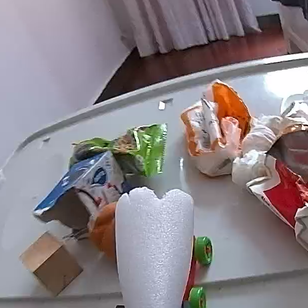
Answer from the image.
Prompt: Length of the straight line joining the green wrapper at (146, 142) and the spot at pixel (140, 223) in inches? Tell me briefly.
Response: That's roughly 7.1 inches.

Prompt: Quick one: the blue-and-white carton at (83, 188) nearer the lens than the green wrapper at (146, 142)? (yes/no)
Response: Yes.

Prompt: How far into the scene is the wooden block at (53, 263), counting from the camera in inches? Tell me briefly.
Response: The depth is 8.9 inches.

Prompt: Find the distance between the spot at pixel (225, 4) and the camera. In inches, please. Tell me briefly.
Response: Somewhere near 71.7 inches.

Prompt: For this image, determine the depth of the orange-and-white wrapper at (214, 128). In inches, please. Tell me briefly.
Response: It's roughly 11.7 inches from the lens.

Prompt: Answer this for the image: the red-and-white wrapper at (296, 203) closer to the camera than the spot at pixel (269, 25)? (yes/no)
Response: Yes.

Prompt: Length of the straight line joining the blue-and-white carton at (83, 188) and the orange-and-white wrapper at (214, 128) in inches? Tell me briefly.
Response: That's roughly 5.3 inches.

Prompt: Measure how far the wooden block at (53, 263) and the red-and-white wrapper at (296, 203) are from each other. In inches, please. Tell me briefly.
Response: About 7.4 inches, straight-line.

